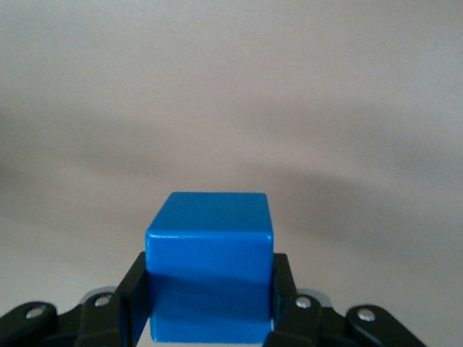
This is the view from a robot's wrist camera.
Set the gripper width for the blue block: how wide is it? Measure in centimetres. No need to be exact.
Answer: 5 cm
